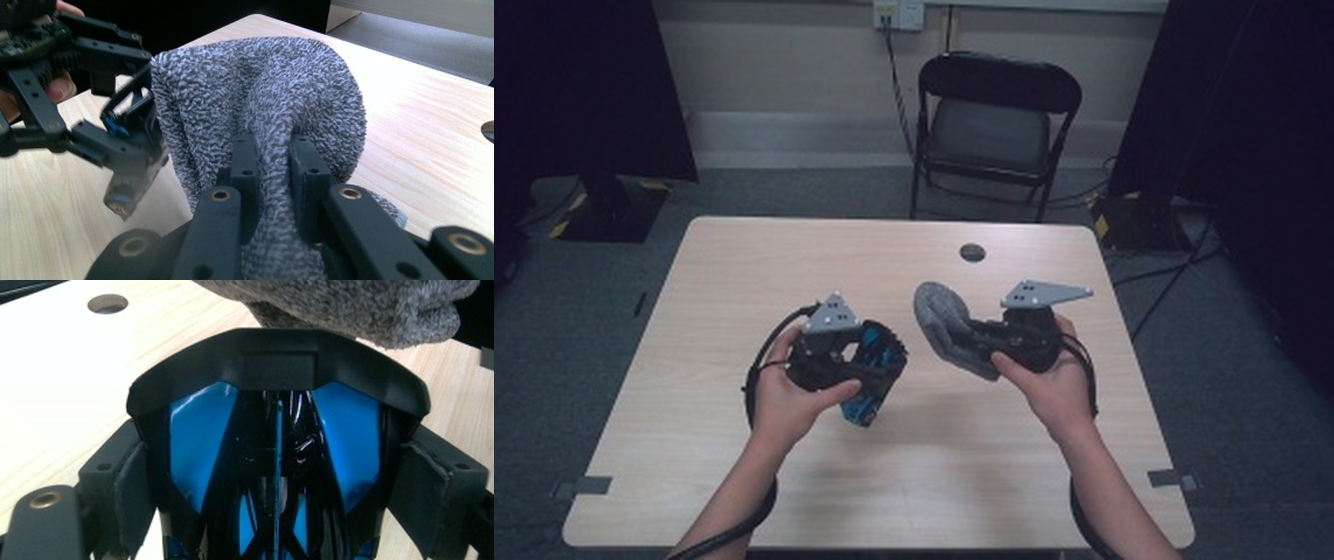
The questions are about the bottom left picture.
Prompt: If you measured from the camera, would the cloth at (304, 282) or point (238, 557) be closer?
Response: point (238, 557)

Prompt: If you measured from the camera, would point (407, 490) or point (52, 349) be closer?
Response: point (407, 490)

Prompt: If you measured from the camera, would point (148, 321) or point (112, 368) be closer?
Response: point (112, 368)

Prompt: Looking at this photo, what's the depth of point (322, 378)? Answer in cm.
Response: 6.9

